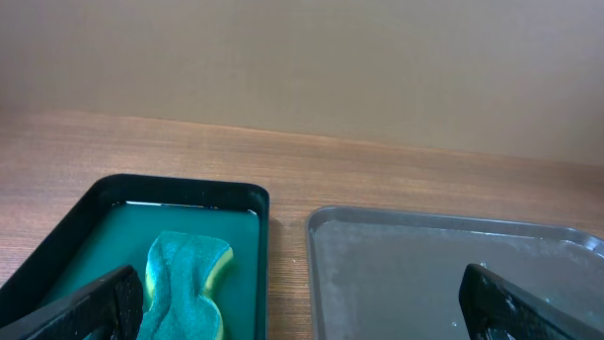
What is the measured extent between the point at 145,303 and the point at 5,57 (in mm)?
543

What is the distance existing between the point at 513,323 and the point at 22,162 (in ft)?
1.761

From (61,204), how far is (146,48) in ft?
0.964

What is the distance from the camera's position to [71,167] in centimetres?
42.0

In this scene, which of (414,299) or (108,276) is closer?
(108,276)

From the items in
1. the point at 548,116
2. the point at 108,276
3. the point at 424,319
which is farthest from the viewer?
the point at 548,116

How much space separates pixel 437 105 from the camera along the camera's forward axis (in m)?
0.611

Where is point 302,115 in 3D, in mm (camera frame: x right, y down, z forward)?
(1, -104, 606)

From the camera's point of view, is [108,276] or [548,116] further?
[548,116]

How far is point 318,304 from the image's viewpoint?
0.290 meters

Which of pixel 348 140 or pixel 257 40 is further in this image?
pixel 348 140

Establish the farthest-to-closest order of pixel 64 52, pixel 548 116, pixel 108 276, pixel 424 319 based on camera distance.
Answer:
1. pixel 548 116
2. pixel 64 52
3. pixel 424 319
4. pixel 108 276

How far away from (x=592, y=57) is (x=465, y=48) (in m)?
0.245

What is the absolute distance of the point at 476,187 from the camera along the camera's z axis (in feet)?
1.761

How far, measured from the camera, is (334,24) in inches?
20.64

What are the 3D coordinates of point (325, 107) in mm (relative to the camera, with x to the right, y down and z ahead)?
(43, -117, 600)

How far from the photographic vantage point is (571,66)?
584 millimetres

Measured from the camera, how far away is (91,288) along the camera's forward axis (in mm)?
77

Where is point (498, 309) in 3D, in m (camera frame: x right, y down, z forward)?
(0.048, 0.034, 0.077)

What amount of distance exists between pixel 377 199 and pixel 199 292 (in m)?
0.286

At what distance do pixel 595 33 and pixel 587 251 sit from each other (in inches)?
15.61

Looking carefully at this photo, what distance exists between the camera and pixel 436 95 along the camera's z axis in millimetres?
599

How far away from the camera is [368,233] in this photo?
388 mm
